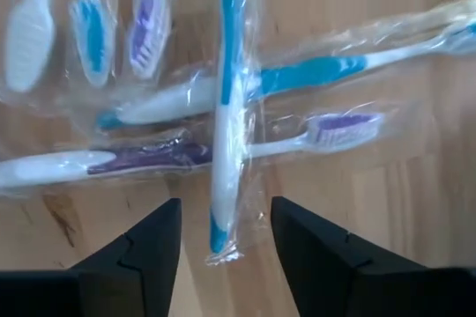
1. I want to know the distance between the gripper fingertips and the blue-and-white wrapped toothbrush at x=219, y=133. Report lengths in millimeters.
29 mm.
